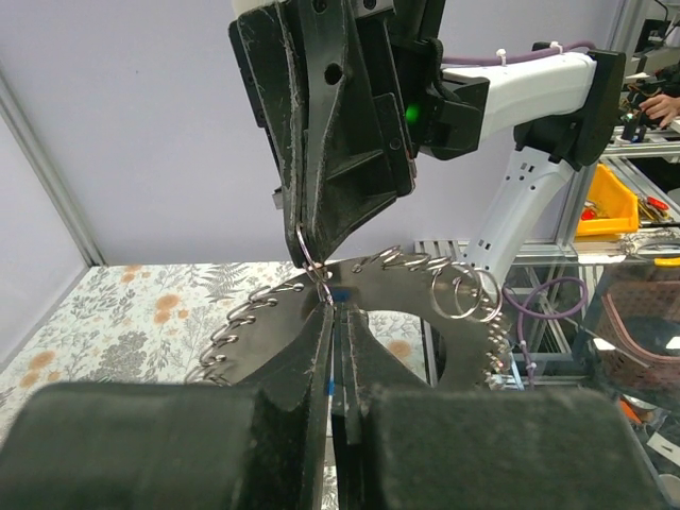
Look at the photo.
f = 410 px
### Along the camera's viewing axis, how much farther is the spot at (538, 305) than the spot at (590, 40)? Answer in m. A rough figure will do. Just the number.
0.13

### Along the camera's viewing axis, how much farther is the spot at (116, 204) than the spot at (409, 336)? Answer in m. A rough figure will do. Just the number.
0.18

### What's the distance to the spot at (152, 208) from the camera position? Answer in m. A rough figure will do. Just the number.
0.87

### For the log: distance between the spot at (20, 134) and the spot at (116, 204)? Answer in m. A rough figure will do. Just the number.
0.20

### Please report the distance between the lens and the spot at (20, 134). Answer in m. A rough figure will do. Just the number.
0.76

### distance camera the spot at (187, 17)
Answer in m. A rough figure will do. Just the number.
0.65

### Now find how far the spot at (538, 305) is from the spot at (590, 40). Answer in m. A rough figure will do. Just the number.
0.44

